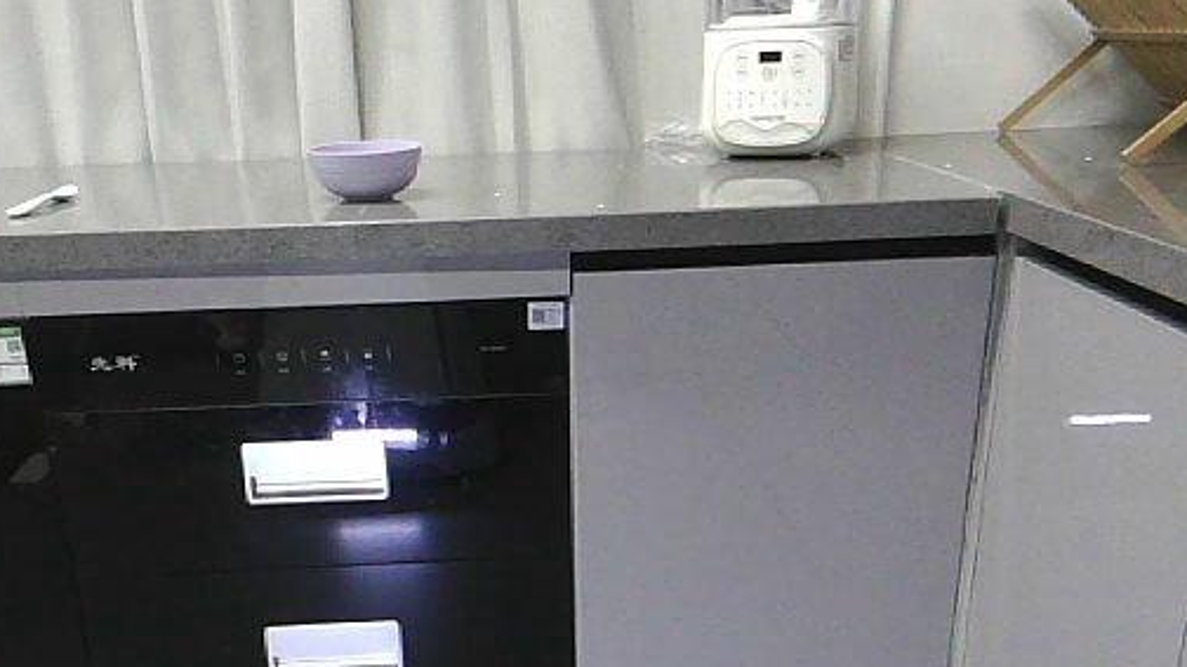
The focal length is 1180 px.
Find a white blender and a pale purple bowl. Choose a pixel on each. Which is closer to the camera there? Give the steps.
White blender: pixel (780, 34), depth ≈ 151.2 cm
Pale purple bowl: pixel (378, 168), depth ≈ 130.8 cm
Compare the depths: 130.8 < 151.2
Closer to the camera: pale purple bowl
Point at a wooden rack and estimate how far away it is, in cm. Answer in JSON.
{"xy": [1174, 15], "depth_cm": 141.5}
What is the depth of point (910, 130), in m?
1.808
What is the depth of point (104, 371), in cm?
129.0
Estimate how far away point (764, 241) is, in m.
1.234
